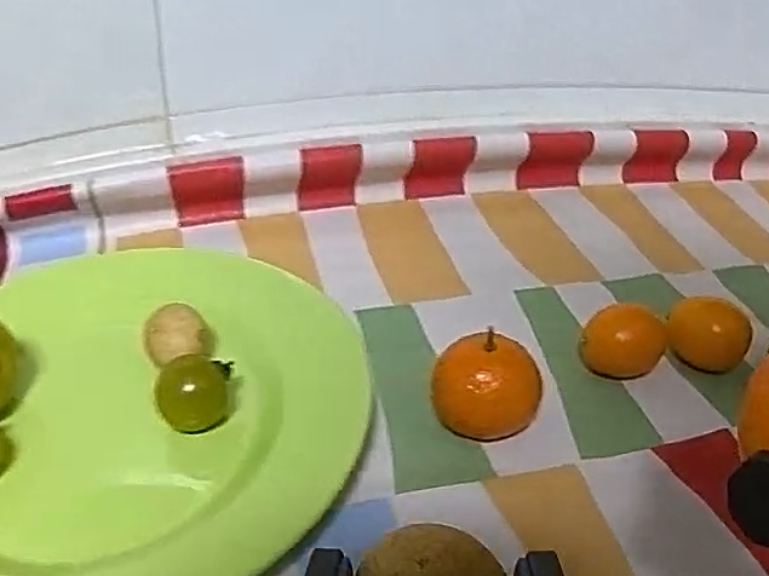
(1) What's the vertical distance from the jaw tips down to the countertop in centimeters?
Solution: The tips are 8.2 cm up.
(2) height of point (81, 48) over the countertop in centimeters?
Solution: It's 10.8 cm up.
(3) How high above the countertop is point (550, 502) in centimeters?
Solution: It's 0.0 cm up.
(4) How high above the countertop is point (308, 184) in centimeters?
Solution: It's 1.5 cm up.
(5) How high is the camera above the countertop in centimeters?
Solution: It's 19.1 cm up.
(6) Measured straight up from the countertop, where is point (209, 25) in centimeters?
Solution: Its height is 10.9 cm.
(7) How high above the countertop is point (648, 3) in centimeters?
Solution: Its height is 11.9 cm.
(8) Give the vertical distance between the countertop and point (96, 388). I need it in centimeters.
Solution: Its height is 0.0 cm.
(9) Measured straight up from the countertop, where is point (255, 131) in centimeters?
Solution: Its height is 4.3 cm.
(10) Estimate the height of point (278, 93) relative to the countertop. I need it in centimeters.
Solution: It's 6.5 cm up.
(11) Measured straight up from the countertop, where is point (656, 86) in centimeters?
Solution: Its height is 6.1 cm.
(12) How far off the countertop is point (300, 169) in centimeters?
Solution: It's 2.9 cm up.
